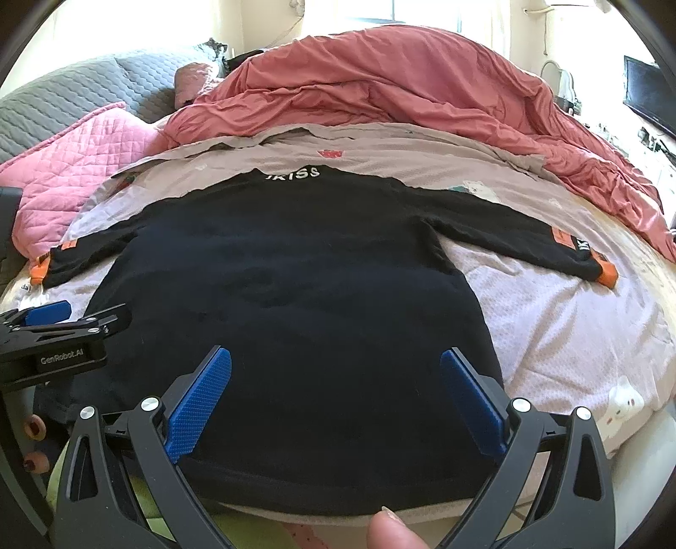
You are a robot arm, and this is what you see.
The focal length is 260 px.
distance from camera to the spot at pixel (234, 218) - 33cm
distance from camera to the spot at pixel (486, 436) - 6cm
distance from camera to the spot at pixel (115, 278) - 24cm
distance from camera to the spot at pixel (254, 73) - 58cm
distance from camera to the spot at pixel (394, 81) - 54cm
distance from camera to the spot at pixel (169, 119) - 69cm
